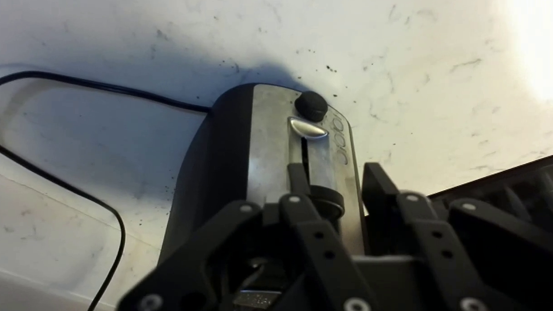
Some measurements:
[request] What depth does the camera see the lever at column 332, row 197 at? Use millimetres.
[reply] Estimated at 219 mm.
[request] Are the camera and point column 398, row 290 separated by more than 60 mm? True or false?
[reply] true
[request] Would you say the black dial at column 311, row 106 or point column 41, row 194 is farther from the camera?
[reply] Point column 41, row 194, it's more distant.
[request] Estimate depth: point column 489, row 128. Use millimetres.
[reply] Roughly 359 mm.
